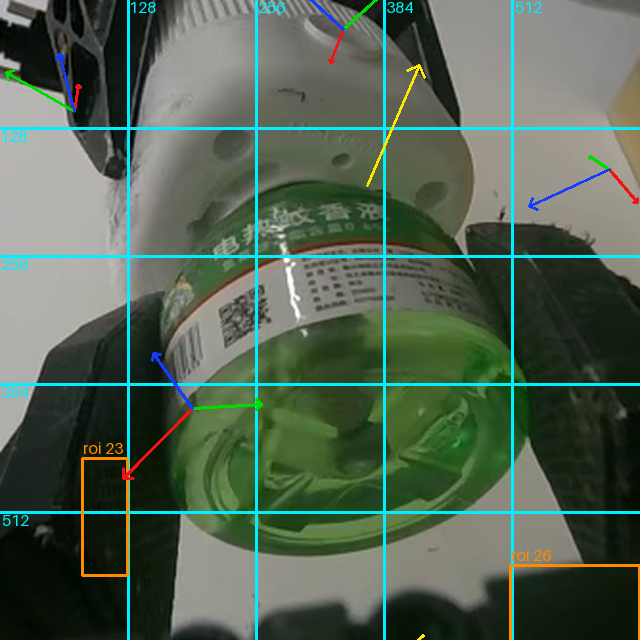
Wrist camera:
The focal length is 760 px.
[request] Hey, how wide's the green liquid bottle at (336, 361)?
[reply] That'd be about 3.8cm.
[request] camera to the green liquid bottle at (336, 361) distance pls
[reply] Its depth is about 7.7cm.
